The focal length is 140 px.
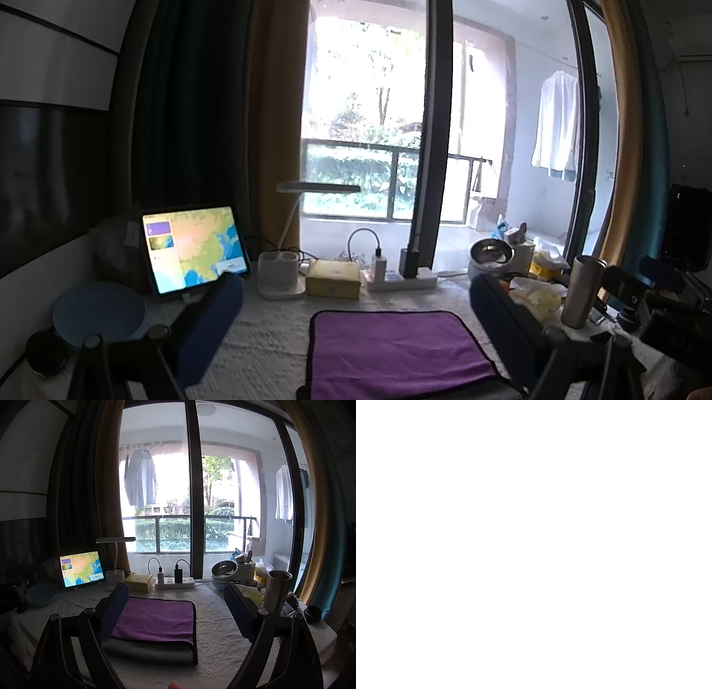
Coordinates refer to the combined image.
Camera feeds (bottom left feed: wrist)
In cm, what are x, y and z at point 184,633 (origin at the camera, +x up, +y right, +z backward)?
(-24.8, 2.2, -32.9)

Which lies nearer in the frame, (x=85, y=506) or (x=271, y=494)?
(x=85, y=506)

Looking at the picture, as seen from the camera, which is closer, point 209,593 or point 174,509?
point 209,593

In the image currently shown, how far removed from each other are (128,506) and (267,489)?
3.369 feet

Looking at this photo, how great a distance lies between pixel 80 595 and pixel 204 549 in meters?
0.70

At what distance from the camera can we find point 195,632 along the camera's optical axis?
13.10 inches

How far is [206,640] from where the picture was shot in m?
0.30

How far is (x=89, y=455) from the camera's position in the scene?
1.630ft

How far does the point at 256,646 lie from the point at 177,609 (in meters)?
0.45

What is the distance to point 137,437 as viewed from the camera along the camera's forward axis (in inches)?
26.16

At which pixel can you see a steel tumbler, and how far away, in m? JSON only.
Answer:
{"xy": [277, 591], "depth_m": 0.315}

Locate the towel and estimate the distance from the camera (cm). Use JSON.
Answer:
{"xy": [155, 620], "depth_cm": 39.2}

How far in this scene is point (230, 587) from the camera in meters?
0.10

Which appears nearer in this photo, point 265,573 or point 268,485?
point 265,573

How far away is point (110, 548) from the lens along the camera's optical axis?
0.69 meters

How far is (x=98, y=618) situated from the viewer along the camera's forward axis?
68 mm

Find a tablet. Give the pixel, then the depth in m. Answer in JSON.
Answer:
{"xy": [82, 569], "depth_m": 0.574}

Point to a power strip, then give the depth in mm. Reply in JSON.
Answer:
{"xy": [172, 583], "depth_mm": 630}

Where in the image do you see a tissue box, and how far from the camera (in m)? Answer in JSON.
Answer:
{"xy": [139, 583], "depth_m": 0.579}

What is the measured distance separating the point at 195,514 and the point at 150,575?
40.6 cm

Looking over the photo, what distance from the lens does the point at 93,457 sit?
510 mm

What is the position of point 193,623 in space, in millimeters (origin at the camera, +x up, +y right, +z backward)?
(-243, 53, -376)
